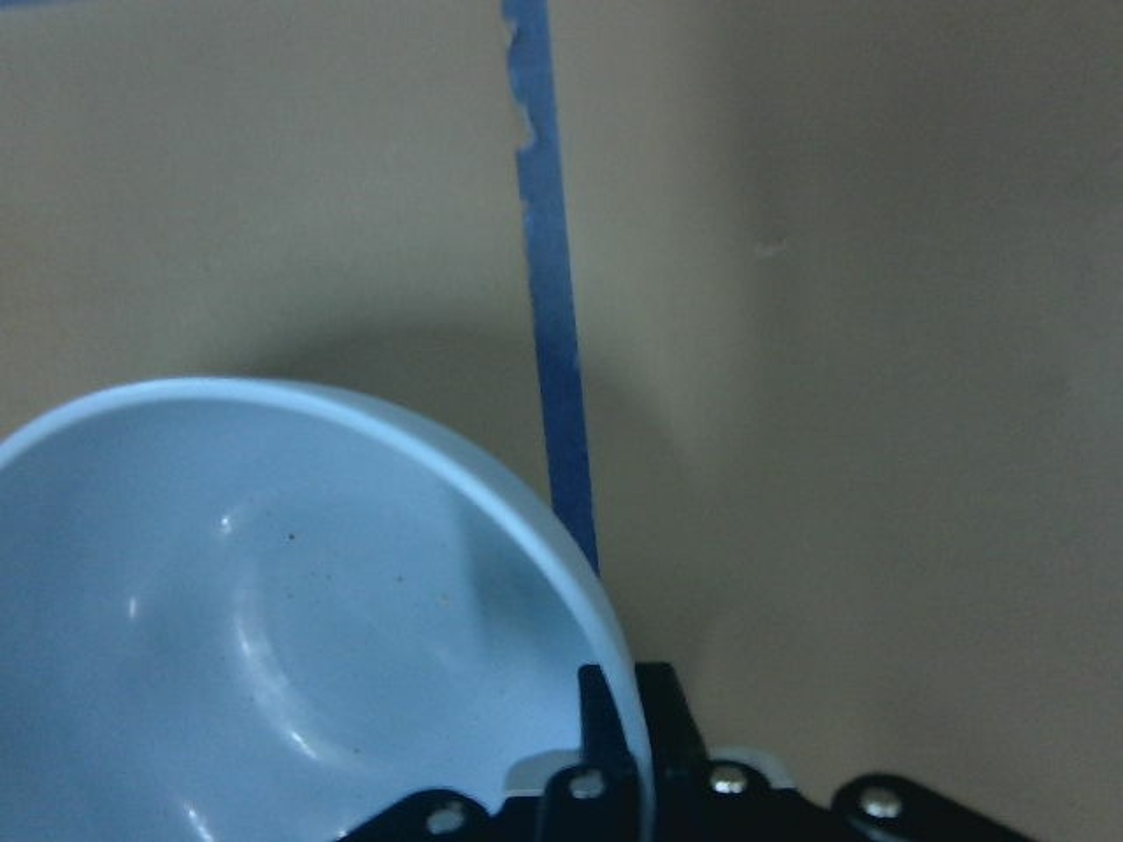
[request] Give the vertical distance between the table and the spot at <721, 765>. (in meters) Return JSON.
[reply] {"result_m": 0.074}
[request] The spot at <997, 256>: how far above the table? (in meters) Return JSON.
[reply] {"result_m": 0.000}
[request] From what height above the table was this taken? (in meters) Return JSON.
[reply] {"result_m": 0.175}
